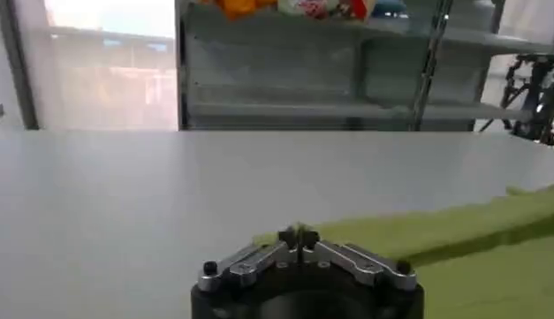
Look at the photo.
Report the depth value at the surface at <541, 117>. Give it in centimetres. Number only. 184.1
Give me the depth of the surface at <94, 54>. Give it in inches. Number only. 54.6
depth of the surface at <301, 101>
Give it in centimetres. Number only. 128.0
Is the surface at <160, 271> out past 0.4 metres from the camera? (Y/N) N
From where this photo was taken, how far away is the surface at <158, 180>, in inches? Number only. 13.7
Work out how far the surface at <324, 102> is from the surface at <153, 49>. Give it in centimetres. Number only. 86.6
